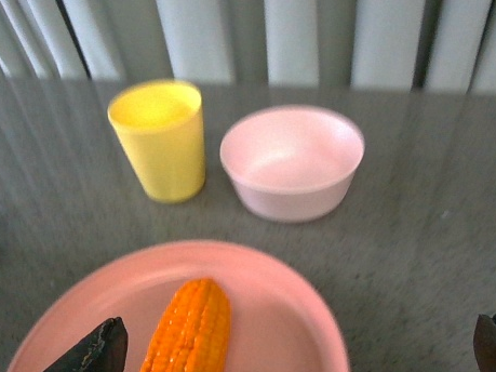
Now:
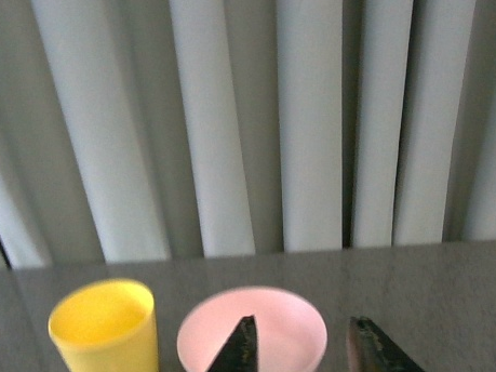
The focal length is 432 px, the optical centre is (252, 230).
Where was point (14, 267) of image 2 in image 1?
[93, 77]
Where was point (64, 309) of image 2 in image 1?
[122, 101]
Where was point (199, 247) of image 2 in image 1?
[264, 75]
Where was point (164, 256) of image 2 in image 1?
[228, 78]
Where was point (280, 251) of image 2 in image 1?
[345, 85]
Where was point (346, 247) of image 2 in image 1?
[416, 87]
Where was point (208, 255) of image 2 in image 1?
[271, 82]
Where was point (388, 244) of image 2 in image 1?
[463, 90]
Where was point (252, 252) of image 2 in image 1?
[317, 84]
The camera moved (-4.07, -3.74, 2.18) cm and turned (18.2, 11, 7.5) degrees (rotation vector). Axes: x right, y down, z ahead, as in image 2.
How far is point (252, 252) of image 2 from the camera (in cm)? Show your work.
Same point in image 1: (317, 84)
Lens distortion: small
With the camera's turn undone = (317, 84) rotated by (-18.2, -11, -7.5) degrees = (222, 226)
Disparity in x = 222 − 252 = -30 px
Pixels from centre = 222 − 252 = -30 px
Depth = (focal length × move right − pixels from centre × move ahead) ÷ disparity = (432 × (-4.07) − (-30) × 2.18) ÷ (-30) = (-1758.24 − (-65.4)) ÷ (-30) = -1692.84 ÷ (-30) = 56.4 cm
